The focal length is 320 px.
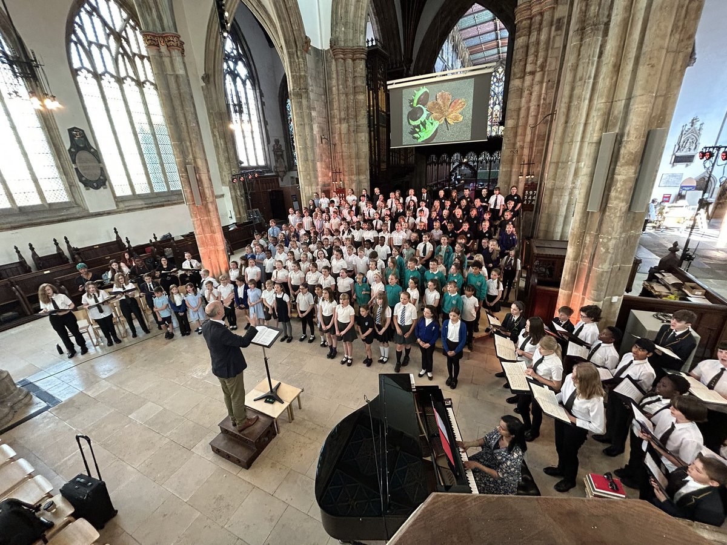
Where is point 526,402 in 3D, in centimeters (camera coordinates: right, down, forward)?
(227, 183, 444)

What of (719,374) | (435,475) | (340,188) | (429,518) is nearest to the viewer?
(429,518)

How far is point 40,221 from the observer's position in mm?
12344

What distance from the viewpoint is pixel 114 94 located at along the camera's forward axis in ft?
49.2

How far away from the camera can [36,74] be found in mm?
12117

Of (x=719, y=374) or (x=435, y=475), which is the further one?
(x=719, y=374)

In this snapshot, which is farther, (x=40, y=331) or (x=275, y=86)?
(x=275, y=86)

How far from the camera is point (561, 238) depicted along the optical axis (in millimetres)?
9289

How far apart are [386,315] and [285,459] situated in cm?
293

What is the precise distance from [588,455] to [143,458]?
626 cm

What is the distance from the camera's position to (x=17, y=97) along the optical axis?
10953 millimetres

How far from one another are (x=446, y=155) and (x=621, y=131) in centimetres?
1973

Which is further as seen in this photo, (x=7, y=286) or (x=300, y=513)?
(x=7, y=286)

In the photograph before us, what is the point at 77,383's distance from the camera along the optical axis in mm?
6395

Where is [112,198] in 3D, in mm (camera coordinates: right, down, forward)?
(-11630, -3417, 14750)

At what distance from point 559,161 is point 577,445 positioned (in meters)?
7.91

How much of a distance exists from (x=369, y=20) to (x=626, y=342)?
859 inches

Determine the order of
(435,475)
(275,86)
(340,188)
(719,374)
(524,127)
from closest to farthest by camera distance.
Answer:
(435,475) < (719,374) < (524,127) < (340,188) < (275,86)

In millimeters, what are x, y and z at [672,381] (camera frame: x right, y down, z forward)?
(3242, 1146, 3330)

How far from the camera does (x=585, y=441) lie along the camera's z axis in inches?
178

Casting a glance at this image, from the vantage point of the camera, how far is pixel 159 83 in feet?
27.8

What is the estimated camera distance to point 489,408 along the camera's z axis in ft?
16.6

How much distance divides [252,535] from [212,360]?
2032 mm
